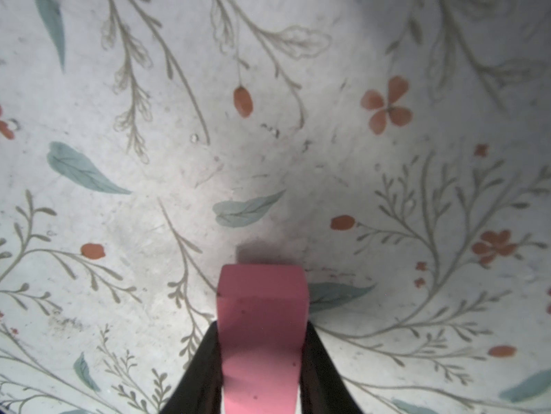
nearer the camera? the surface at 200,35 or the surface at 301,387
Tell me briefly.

The surface at 200,35, by the look of it.

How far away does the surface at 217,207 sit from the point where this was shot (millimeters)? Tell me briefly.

Somewhere near 81 millimeters.

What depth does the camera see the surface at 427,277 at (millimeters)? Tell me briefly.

About 87 millimeters from the camera.

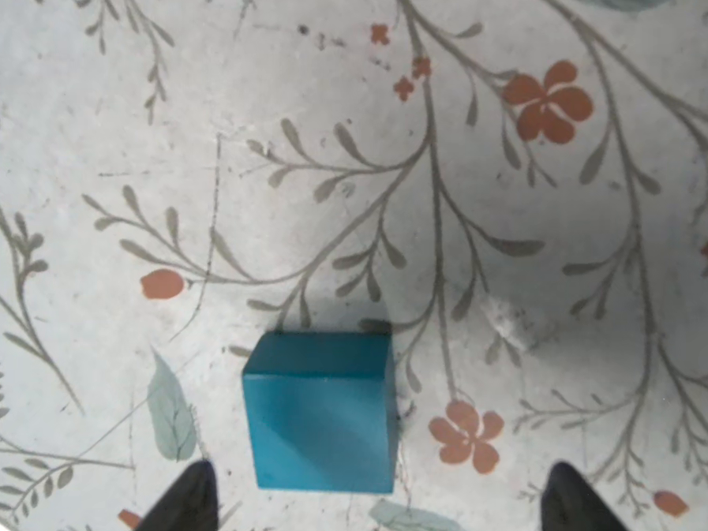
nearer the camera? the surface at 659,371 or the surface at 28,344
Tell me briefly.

The surface at 659,371, by the look of it.

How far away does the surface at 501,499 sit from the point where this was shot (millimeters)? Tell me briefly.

Somewhere near 134 millimeters.

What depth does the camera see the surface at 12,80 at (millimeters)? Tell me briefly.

About 112 millimeters from the camera.

